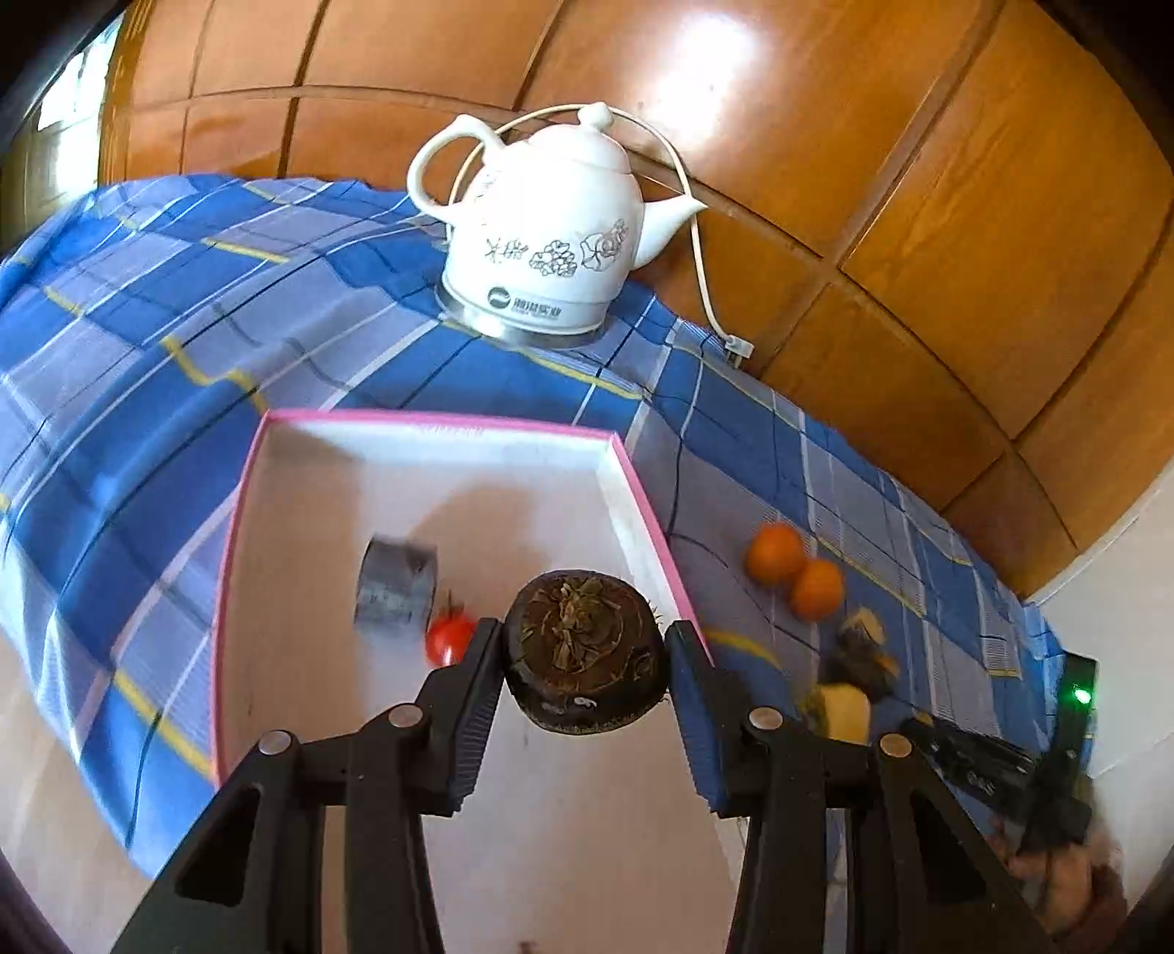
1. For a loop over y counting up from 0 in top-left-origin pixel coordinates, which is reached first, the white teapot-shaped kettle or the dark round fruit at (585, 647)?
the white teapot-shaped kettle
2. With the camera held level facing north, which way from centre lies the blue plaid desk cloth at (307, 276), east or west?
west
